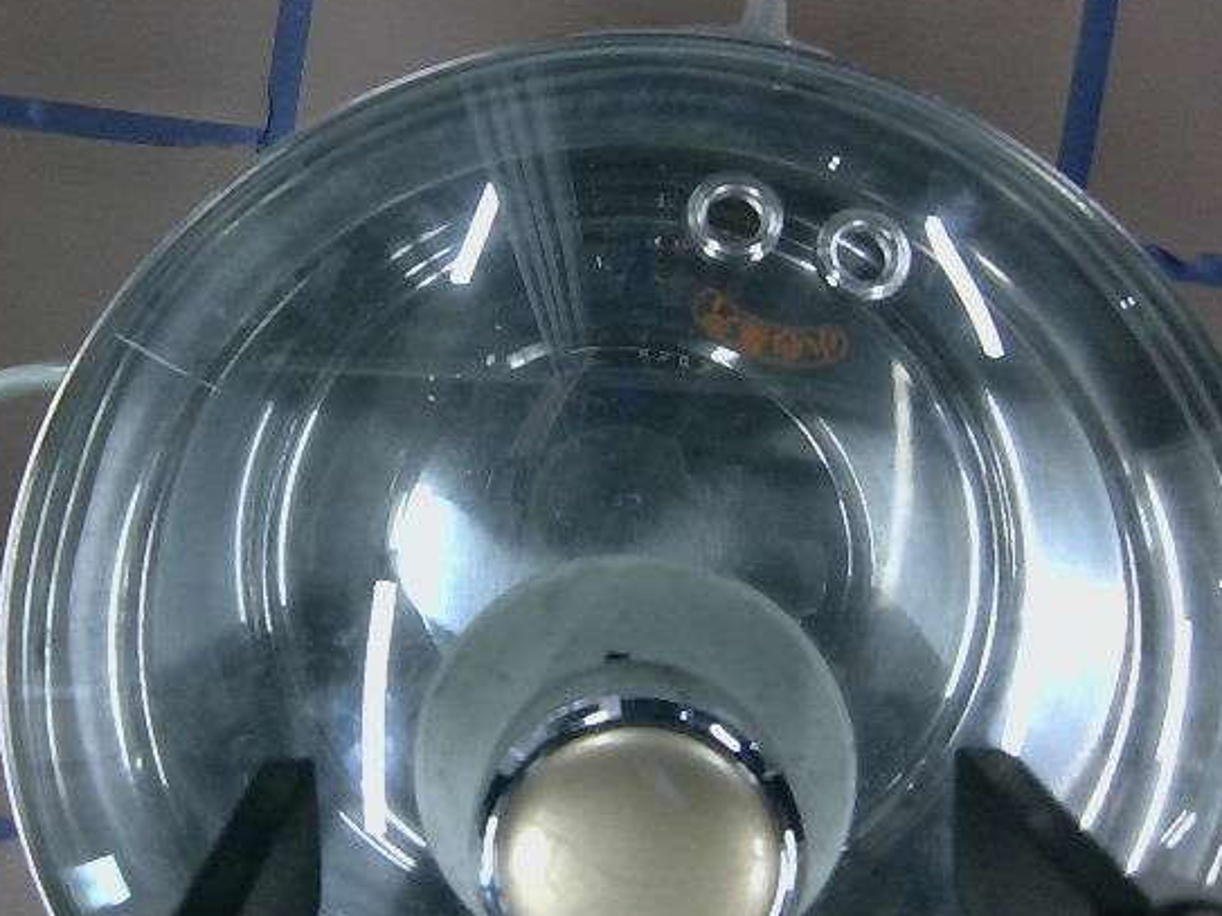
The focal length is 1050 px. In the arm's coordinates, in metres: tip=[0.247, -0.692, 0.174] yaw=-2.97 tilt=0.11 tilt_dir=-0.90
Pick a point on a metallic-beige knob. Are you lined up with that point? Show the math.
Metallic-beige knob: at (633, 831)
Spot straight below the gripper: (628, 775)
Offset right in the picture ≈ 0.001 m
Offset up in the picture ≈ 0.003 m
Picture right, in the arm's axes = (cos(yaw), sin(yaw)) = (cos(-2.97), sin(-2.97)) = (-0.985, -0.171)
Picture up, in the arm's axes = (-sin(yaw), cos(yaw)) = (0.171, -0.985)
Move = offset right · picture right + offset up · picture up = 0.001 · (-0.985, -0.171) + 0.003 · (0.171, -0.985) = (0.000, -0.003) m
Goal = tip + move = (0.247, -0.692) + (0.000, -0.003) = (0.247, -0.695) m
Length of the move = √(0.000² + (-0.003)²) = 0.003 m
Lined up (within 0.02 m)? 0.003 < 0.02, so yes
